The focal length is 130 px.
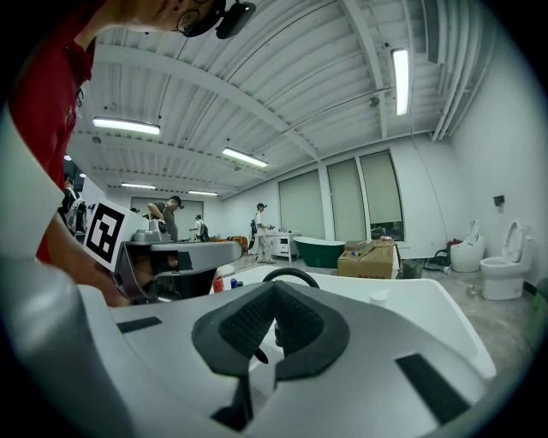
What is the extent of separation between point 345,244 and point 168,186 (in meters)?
6.565

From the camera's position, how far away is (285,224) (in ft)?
14.336

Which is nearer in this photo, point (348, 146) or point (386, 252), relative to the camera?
point (386, 252)

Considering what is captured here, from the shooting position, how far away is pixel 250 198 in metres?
5.282

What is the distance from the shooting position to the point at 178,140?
7.244ft

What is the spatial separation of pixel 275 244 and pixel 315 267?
1430 millimetres

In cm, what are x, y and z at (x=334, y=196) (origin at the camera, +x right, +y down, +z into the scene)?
(161.5, -58.5, 330.8)

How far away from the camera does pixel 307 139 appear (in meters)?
2.750

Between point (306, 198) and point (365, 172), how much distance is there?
5.823ft

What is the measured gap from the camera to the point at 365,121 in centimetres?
196.0

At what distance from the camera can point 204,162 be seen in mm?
3031

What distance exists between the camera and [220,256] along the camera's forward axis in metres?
0.142

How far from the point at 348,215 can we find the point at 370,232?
68.0 cm

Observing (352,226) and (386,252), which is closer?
(386,252)

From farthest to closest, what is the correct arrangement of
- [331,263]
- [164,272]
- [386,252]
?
1. [331,263]
2. [386,252]
3. [164,272]

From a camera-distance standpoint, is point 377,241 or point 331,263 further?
point 331,263

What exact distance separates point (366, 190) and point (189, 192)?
6128mm

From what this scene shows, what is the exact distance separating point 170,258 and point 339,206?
360.5cm

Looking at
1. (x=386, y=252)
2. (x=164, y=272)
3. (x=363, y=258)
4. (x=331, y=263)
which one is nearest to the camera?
(x=164, y=272)

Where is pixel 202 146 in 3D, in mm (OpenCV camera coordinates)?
(-1727, -1698, 2616)

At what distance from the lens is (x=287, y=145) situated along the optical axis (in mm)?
2974

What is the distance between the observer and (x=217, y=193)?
5.617 metres

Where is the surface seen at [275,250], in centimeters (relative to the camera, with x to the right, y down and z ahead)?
(0.9, 99.8, 389.0)
